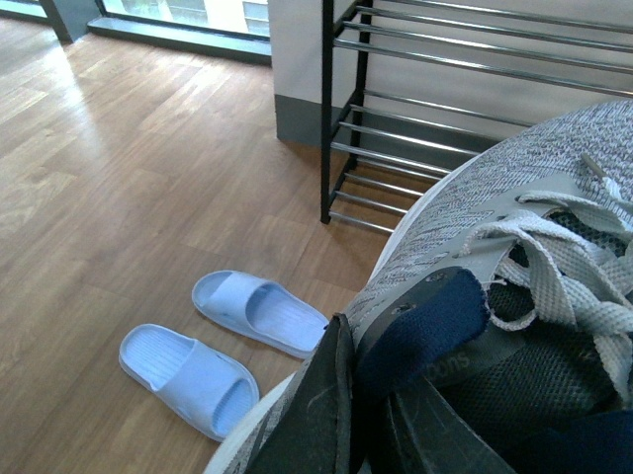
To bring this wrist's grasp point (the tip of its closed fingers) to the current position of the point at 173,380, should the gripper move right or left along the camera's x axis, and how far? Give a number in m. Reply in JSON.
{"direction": "left", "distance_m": 0.208}

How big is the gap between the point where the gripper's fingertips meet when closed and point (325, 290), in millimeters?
574

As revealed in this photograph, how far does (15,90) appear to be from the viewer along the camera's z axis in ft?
3.78

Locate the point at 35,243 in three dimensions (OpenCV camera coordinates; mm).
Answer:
(-553, 2, 769)

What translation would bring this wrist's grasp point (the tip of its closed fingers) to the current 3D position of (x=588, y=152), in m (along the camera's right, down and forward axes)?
(0.085, -0.052, 0.032)

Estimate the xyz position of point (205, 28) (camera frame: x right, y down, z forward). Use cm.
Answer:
(-39.0, -75.5, 137.9)

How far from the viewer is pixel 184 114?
104.2 centimetres

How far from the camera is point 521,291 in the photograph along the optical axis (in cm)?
9.8

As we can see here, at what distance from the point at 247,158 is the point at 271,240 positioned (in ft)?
0.86

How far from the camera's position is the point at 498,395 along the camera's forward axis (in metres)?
0.10

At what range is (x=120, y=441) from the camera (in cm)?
53.4

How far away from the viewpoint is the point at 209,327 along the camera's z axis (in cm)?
63.5

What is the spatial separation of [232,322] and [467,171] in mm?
531

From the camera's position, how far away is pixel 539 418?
0.313 feet

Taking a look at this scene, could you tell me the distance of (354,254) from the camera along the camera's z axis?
72.3 centimetres

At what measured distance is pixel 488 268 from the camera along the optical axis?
9.5cm

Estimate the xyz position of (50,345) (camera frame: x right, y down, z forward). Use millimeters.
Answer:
(-424, 165, 626)

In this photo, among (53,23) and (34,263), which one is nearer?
(34,263)

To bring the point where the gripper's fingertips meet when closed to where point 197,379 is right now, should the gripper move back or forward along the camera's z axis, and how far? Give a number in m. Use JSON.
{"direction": "forward", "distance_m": 0.447}

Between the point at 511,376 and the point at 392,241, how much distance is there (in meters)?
0.07

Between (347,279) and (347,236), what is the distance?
0.329ft

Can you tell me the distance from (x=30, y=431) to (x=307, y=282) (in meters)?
0.45

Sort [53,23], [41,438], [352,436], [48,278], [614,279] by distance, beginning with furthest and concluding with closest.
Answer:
[53,23], [48,278], [41,438], [614,279], [352,436]

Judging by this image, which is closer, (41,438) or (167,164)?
(41,438)

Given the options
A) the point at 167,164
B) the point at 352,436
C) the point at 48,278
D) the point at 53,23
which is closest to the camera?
the point at 352,436

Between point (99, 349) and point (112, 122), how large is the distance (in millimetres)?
665
